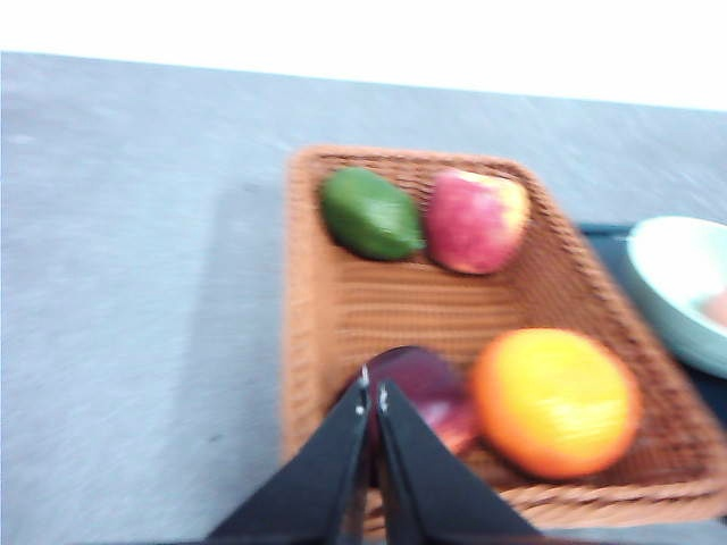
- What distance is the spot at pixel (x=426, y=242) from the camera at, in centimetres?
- It's about 38.1 centimetres away.
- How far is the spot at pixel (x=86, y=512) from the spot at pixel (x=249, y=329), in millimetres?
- Somewhere around 131 millimetres.
